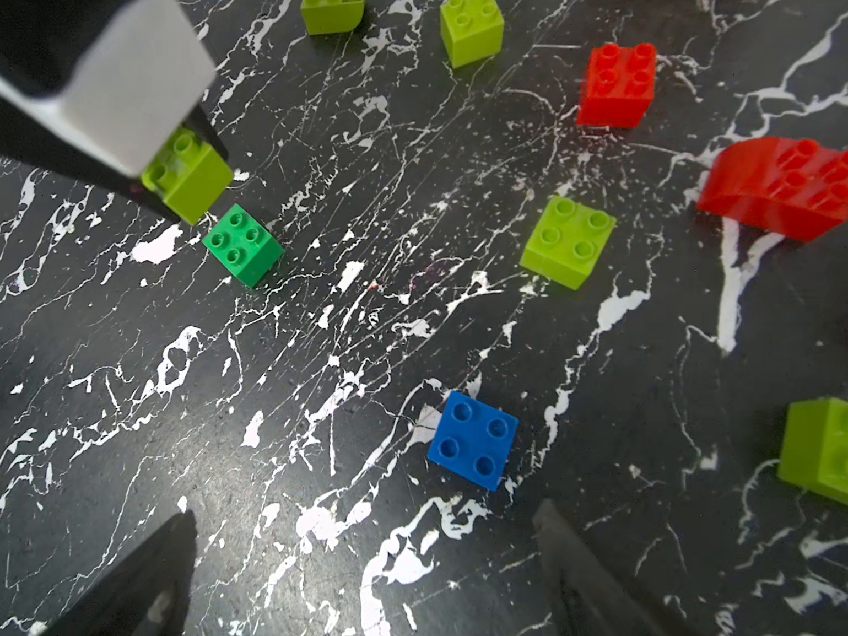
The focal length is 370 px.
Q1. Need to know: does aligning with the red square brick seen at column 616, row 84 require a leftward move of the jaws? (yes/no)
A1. No

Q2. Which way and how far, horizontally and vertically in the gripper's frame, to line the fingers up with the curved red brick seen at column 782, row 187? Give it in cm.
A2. In gripper coordinates, pointing the fingers straight at the curved red brick seen at column 782, row 187 calls for a shift of 18.3 centimetres right and 6.4 centimetres up.

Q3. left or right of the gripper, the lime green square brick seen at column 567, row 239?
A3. Right.

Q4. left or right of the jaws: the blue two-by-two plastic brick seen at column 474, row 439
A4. For the blue two-by-two plastic brick seen at column 474, row 439, it's right.

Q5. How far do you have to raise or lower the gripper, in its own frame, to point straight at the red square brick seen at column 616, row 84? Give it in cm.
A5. In the tool frame, the vertical correction needed to align with the red square brick seen at column 616, row 84 is 10.6 centimetres up.

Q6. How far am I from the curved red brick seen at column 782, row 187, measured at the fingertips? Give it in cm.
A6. Distance is 22.4 centimetres.

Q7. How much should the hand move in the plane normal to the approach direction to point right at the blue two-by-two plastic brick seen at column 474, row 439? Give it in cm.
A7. The sideways and vertical offset from the gripper's axis to the blue two-by-two plastic brick seen at column 474, row 439 is 4.6 centimetres right and 3.0 centimetres down.

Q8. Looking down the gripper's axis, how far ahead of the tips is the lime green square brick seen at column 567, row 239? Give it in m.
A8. About 0.116 metres along the axis.

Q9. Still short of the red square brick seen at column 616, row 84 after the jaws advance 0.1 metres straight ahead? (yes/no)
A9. Yes

